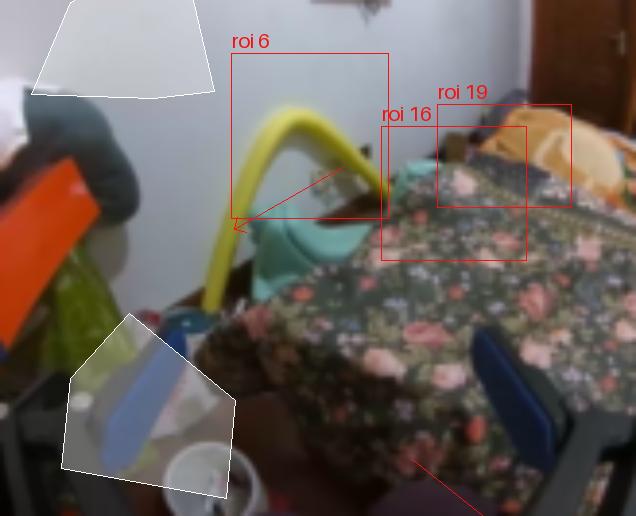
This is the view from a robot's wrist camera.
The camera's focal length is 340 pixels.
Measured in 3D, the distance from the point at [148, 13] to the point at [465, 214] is 0.837 m.
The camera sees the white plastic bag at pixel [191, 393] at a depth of 0.754 m.
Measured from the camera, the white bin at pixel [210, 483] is 0.615 m away.
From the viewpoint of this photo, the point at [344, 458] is 0.405 m away.
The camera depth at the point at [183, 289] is 1.021 m.
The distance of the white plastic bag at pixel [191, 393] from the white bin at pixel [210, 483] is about 0.235 m.
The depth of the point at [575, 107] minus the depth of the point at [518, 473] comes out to 1.673 m.
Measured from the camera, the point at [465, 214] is 0.549 m away.
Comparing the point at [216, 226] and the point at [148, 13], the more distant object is the point at [216, 226].
